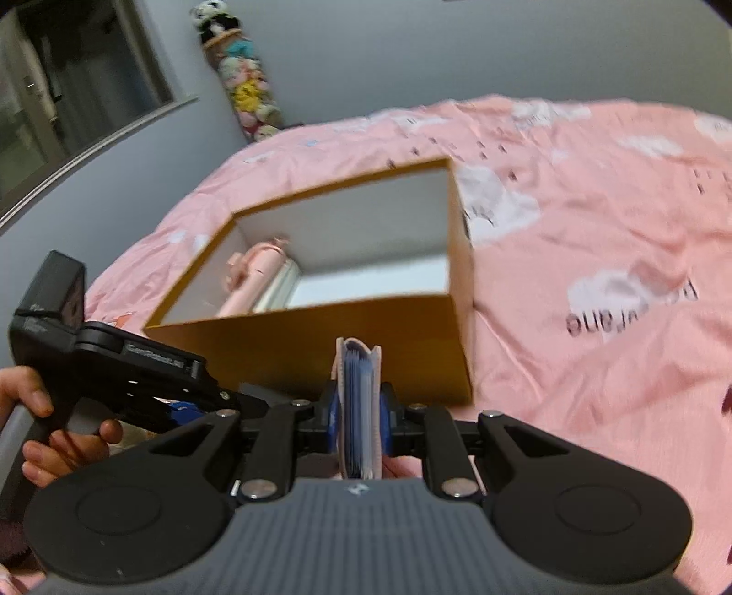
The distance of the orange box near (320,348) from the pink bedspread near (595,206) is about 0.38 m.
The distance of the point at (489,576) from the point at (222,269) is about 0.43 m.
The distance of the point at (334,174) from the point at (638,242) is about 0.44 m.
